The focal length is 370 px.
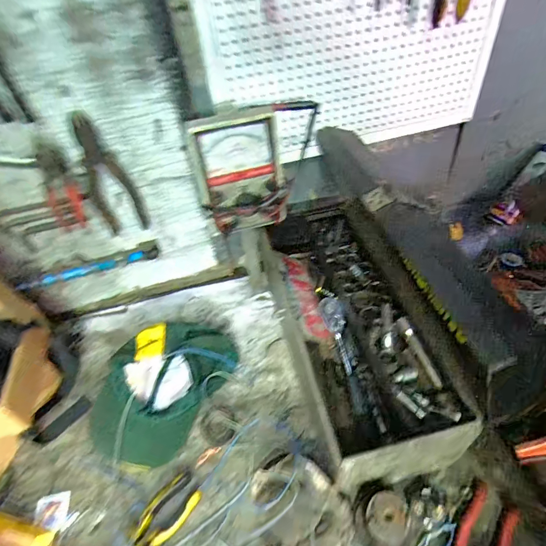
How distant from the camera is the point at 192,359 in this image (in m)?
0.700

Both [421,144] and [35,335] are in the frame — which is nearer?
[35,335]

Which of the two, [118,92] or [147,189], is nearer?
[118,92]

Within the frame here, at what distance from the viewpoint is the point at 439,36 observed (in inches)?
22.53

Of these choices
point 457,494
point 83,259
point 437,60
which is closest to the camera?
point 457,494

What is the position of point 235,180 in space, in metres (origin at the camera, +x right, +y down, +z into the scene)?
(-0.054, -0.132, 0.531)

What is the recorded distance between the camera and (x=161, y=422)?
0.615 metres

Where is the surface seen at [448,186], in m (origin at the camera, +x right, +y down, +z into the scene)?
(0.445, -0.219, 0.939)

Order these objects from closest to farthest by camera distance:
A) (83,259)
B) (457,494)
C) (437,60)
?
(457,494)
(437,60)
(83,259)

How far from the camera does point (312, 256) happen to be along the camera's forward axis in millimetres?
771

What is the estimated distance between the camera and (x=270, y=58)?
56.9cm

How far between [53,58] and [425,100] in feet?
1.979

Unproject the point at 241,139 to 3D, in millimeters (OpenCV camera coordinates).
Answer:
(-42, -178, 495)

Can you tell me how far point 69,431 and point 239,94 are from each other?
0.635 metres

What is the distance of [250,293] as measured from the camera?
811mm

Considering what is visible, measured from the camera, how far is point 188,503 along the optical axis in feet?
1.770

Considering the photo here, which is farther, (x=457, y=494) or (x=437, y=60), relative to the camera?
(x=437, y=60)

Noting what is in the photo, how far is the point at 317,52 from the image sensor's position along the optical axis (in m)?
0.577

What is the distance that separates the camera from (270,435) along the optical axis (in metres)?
0.603

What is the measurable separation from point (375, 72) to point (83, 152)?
1.603 ft

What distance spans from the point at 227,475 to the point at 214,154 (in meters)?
0.475

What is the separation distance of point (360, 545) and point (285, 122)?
0.646 m
